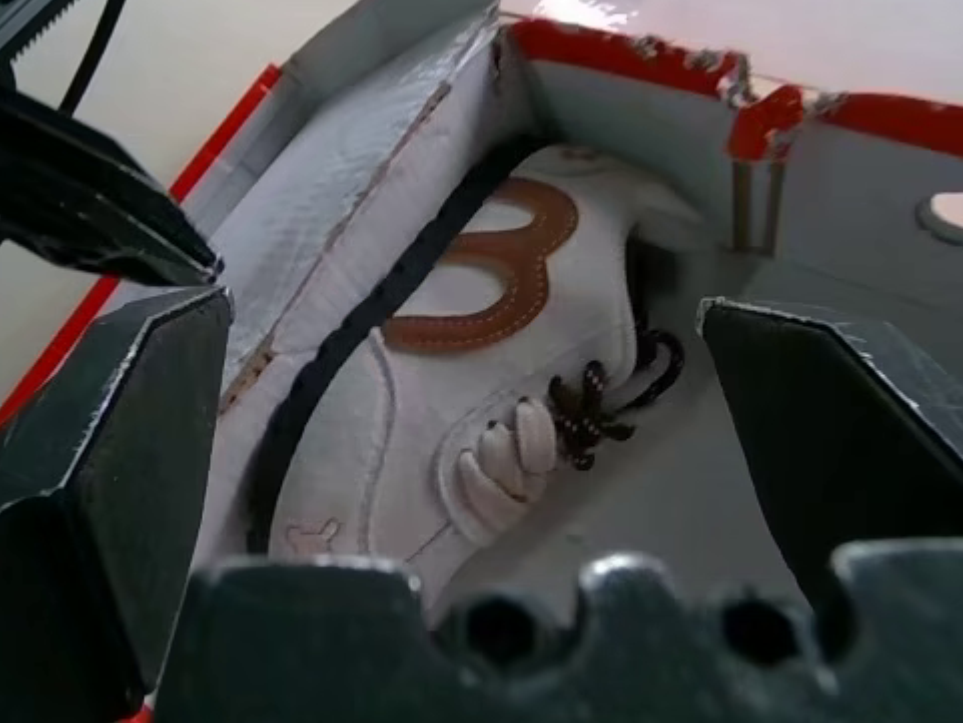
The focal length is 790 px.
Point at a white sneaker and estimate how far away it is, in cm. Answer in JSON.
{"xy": [433, 439], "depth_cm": 18.2}
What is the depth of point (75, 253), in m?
0.181
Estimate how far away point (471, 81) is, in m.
0.204
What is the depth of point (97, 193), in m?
0.178
